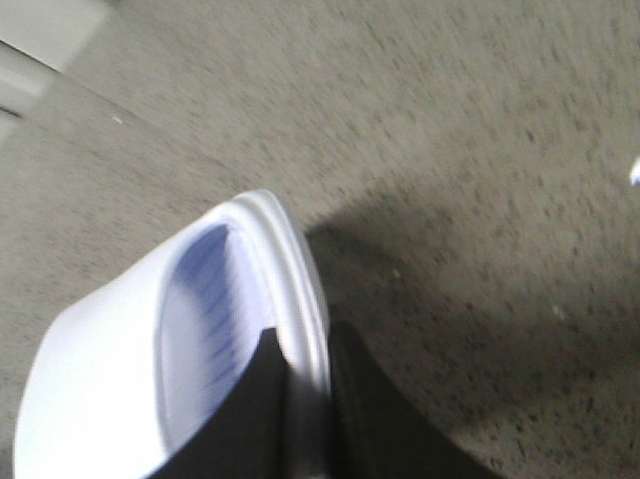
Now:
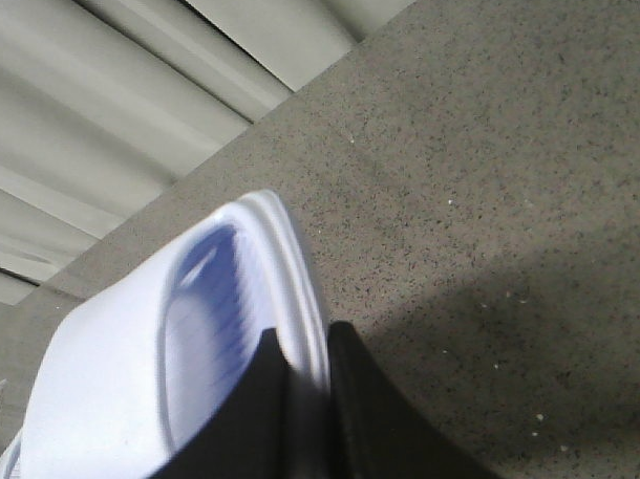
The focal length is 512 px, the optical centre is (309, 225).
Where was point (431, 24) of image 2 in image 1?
out of view
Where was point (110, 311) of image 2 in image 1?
moved
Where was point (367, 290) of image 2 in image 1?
hidden
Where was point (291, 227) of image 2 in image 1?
moved
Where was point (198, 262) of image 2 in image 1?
moved
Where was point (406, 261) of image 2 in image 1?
hidden
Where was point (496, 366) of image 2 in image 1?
hidden
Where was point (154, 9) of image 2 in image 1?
out of view
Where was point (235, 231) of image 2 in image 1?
moved
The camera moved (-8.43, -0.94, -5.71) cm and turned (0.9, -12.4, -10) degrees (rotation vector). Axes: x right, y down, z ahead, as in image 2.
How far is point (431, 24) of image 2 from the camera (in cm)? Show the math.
Same point in image 1: out of view, so can't triangulate
Depth by eye ~ 48.4 cm
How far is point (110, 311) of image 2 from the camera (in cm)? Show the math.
Same point in image 1: it moved, so can't triangulate
Depth by eye ~ 16.3 cm
